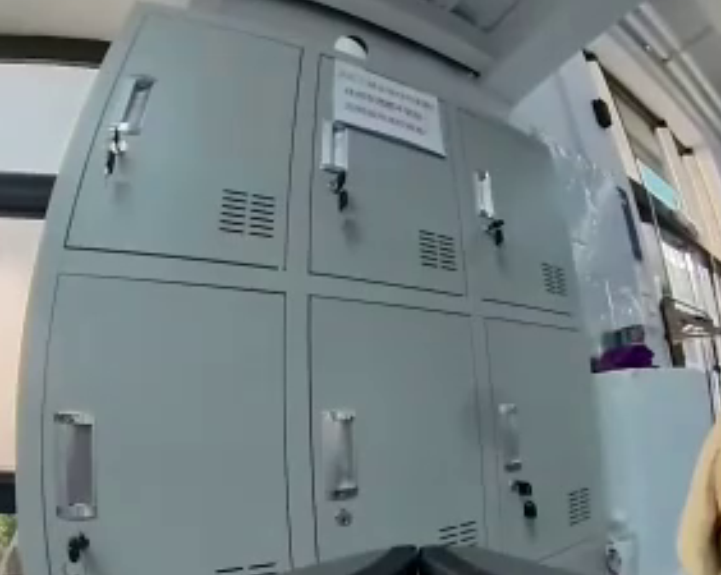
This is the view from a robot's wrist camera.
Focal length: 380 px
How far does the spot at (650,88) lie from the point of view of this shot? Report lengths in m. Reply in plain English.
The camera sees the spot at (650,88) at a depth of 4.24 m.
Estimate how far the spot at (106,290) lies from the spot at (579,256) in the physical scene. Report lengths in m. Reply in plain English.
The segment joining the spot at (579,256) and the spot at (106,290) has a length of 0.99 m.
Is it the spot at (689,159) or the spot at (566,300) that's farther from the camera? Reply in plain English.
Of the spot at (689,159) and the spot at (566,300), the more distant from the viewpoint is the spot at (689,159).
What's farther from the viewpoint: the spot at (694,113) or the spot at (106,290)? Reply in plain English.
Given the spot at (694,113) and the spot at (106,290), the farther one from the lens is the spot at (694,113).
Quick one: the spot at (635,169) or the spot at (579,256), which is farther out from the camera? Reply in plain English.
Comparing the spot at (579,256) with the spot at (635,169), the object at greater depth is the spot at (635,169).
